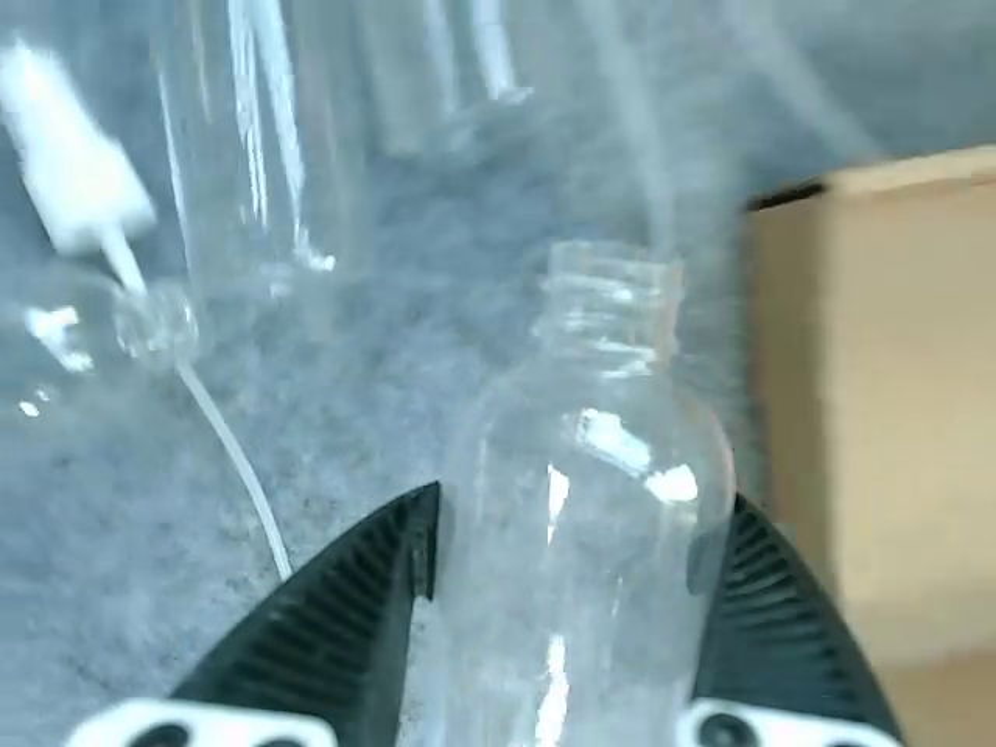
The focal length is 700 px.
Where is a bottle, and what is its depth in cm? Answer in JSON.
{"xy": [81, 338], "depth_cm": 17.7}
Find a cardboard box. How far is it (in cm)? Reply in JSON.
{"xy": [873, 260], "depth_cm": 19.7}
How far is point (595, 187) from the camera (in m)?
0.19
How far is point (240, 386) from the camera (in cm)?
18.3
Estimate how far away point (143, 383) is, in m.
0.18
